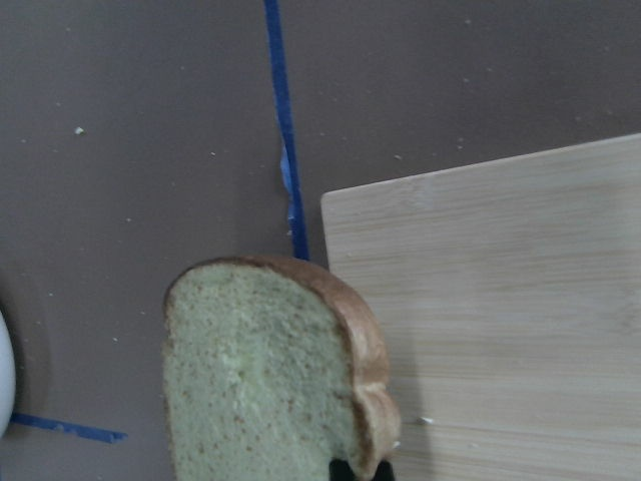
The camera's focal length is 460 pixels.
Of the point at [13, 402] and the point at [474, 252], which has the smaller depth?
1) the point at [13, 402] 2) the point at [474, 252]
2
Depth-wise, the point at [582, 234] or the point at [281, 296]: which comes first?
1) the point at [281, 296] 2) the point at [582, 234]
1
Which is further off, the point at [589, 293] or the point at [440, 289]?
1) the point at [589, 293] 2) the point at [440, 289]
2
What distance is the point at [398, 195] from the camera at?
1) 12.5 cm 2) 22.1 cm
2
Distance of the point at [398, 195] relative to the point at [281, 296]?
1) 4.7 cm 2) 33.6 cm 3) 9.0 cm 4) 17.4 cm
3
